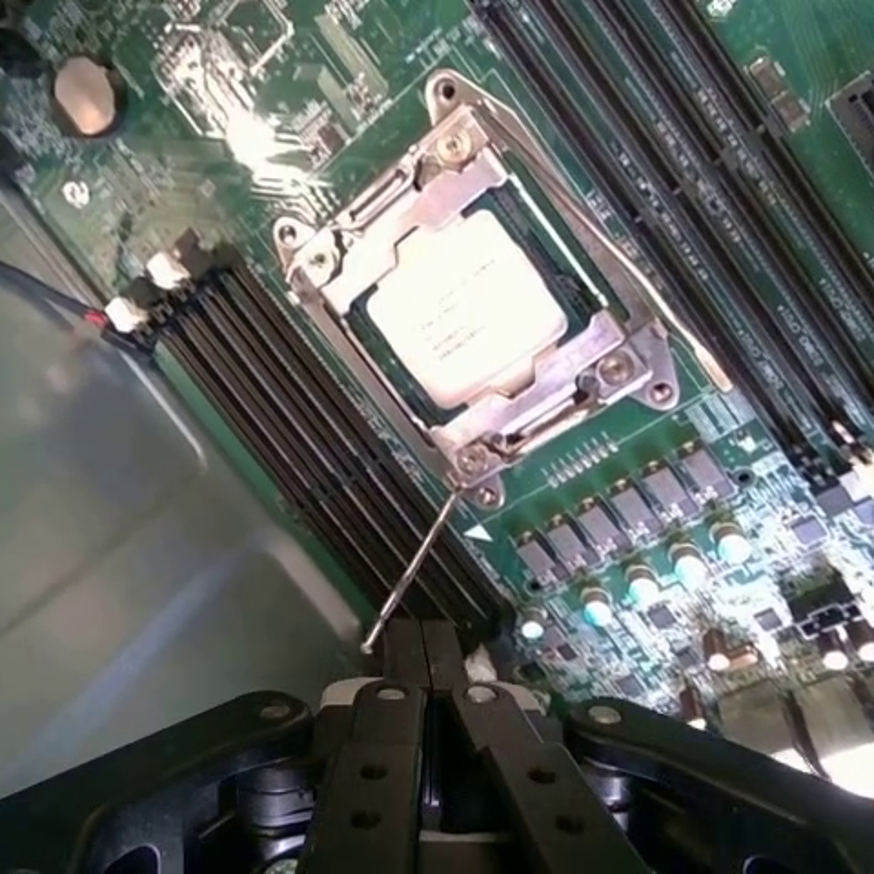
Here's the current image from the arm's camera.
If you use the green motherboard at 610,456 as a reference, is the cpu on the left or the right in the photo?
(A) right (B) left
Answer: (B) left
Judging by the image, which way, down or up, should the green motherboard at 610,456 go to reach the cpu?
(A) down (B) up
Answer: (B) up
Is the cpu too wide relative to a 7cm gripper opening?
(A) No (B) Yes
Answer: (A) No
